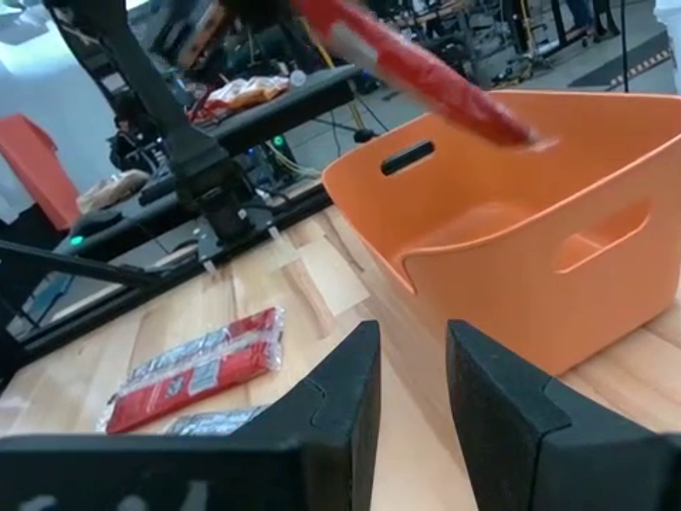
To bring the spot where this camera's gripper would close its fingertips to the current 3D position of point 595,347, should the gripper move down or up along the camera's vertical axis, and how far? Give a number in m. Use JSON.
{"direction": "down", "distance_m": 0.035}

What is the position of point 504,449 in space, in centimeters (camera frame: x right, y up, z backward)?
(2.6, -3.1, -7.0)

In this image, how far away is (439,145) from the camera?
0.448 metres

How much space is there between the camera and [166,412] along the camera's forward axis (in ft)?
1.344

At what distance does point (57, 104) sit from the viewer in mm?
4110

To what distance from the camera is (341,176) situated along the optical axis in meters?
0.425

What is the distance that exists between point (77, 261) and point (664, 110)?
70.1cm

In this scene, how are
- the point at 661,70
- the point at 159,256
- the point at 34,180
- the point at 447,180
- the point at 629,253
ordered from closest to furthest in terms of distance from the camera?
the point at 629,253
the point at 447,180
the point at 159,256
the point at 661,70
the point at 34,180

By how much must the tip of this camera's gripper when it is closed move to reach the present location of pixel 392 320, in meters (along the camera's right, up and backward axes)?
(0.026, -0.036, -0.282)

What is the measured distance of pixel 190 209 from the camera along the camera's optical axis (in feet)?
2.232

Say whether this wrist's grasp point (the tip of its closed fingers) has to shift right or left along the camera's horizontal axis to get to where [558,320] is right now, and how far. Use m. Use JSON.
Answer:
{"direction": "right", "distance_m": 0.100}

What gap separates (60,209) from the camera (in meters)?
3.806

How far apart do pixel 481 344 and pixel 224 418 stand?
0.324 meters

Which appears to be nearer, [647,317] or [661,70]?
[647,317]

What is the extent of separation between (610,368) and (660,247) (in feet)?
0.245

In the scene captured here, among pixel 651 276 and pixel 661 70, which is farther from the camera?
pixel 661 70

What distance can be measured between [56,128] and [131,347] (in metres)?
4.347

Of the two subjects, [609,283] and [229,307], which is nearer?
[609,283]

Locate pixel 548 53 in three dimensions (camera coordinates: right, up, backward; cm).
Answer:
(164.0, 159.4, -349.4)

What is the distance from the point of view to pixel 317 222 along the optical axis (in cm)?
68.7

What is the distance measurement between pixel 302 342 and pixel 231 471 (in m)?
0.388

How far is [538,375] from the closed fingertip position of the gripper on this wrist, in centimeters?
3.7

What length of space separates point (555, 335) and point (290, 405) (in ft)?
0.725

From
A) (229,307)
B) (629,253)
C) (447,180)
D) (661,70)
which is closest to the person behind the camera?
(629,253)

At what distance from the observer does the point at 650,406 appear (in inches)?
8.89

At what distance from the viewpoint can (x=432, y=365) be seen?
0.323 metres

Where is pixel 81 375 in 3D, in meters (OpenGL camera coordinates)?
(-0.305, -0.142, -0.564)
